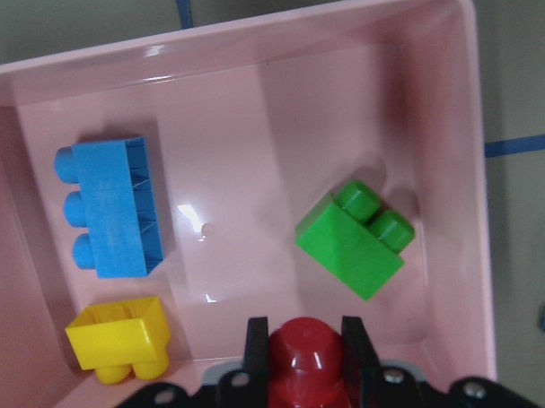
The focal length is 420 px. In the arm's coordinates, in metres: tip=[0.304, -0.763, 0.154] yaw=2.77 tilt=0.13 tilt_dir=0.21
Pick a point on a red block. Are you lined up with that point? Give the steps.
Red block: at (307, 364)
Where the gripper would land: (305, 345)
Offset right in the picture ~ 0.002 m
Offset up in the picture ~ 0.007 m (as if seen from straight overhead; perspective puts the point's pixel below the landing spot)
Picture right, in the arm's axes = (cos(yaw), sin(yaw)) = (cos(2.77), sin(2.77)) = (-0.932, 0.363)
Picture up, in the arm's axes = (-sin(yaw), cos(yaw)) = (-0.363, -0.932)
Move = offset right * picture right + offset up * picture up = 0.002 * (-0.932, 0.363) + 0.007 * (-0.363, -0.932) = (-0.004, -0.006) m
Target = tip + move = (0.304, -0.763) + (-0.004, -0.006) = (0.300, -0.769) m
Length of the move = sqrt((-0.004)**2 + (-0.006)**2) = 0.007 m
Lined up (within 0.02 m)? 0.007 < 0.02, so yes
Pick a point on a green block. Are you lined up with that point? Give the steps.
Green block: at (353, 241)
Where the gripper would land: (305, 345)
Offset right in the picture ~ 0.026 m
Offset up in the picture ~ 0.009 m
Picture right, in the arm's axes = (cos(yaw), sin(yaw)) = (cos(2.77), sin(2.77)) = (-0.932, 0.363)
Picture up, in the arm's axes = (-sin(yaw), cos(yaw)) = (-0.363, -0.932)
Move = offset right * picture right + offset up * picture up = 0.026 * (-0.932, 0.363) + 0.009 * (-0.363, -0.932) = (-0.027, 0.001) m
Target = tip + move = (0.304, -0.763) + (-0.027, 0.001) = (0.277, -0.762) m
Length of the move = sqrt((-0.027)**2 + 0.001**2) = 0.027 m
Lined up (within 0.02 m)? 0.027 >= 0.02, so no
